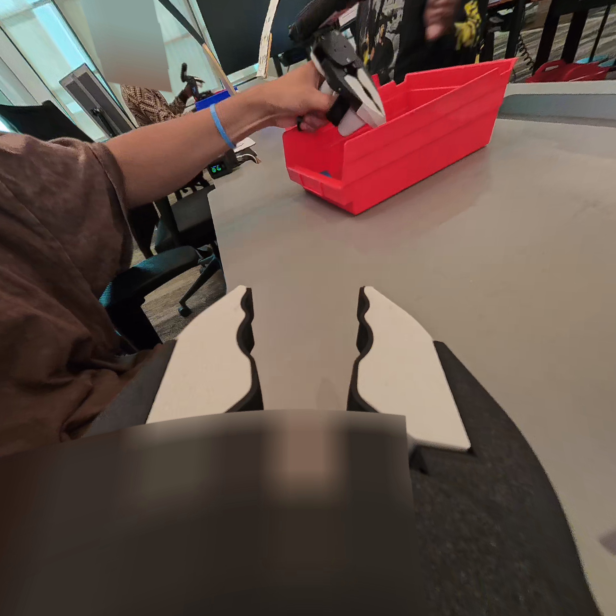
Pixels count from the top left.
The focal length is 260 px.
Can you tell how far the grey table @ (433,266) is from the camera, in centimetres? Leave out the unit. 28
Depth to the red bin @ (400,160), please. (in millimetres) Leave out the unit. 364
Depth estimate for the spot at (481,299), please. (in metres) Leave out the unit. 0.23
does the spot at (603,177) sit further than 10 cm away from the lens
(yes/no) yes
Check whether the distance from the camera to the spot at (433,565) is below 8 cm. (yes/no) yes
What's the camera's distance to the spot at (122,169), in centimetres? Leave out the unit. 39
